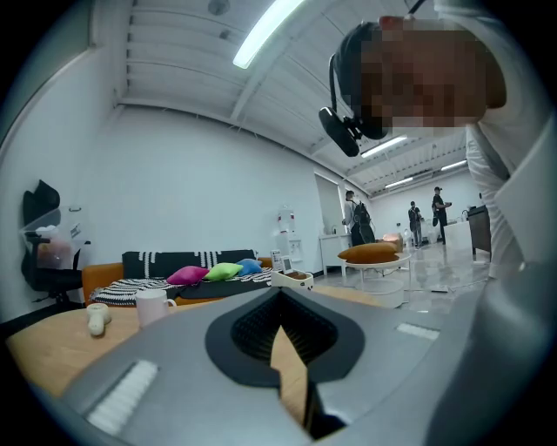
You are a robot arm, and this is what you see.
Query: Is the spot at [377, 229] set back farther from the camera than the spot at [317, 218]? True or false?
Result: True
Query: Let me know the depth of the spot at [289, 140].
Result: Approximately 2.53 meters
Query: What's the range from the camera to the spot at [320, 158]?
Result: Approximately 3.19 meters
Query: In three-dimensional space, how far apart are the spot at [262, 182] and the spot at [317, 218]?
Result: Approximately 1.45 meters
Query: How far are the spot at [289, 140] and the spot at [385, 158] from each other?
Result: Approximately 2.97 meters
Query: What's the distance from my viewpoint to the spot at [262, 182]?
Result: Approximately 2.14 meters
